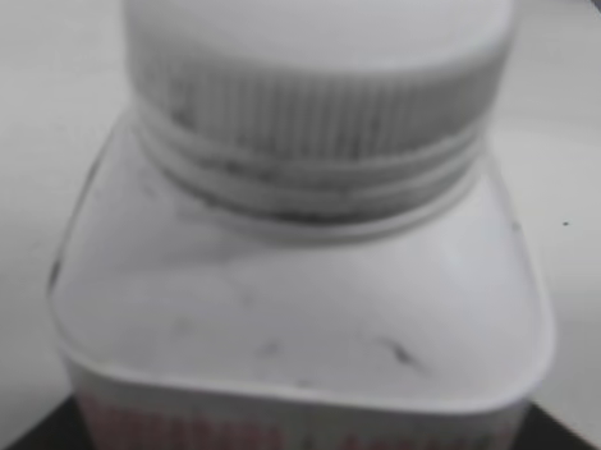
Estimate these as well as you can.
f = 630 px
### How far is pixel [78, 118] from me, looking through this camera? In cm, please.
Roughly 19.8cm.

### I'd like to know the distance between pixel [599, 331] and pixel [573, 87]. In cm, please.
Roughly 15.2cm in a straight line.

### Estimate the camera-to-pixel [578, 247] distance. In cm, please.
Depth: 21.5cm.

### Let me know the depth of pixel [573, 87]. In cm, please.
29.9cm, roughly.

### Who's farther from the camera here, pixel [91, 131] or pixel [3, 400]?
Pixel [91, 131] is farther.

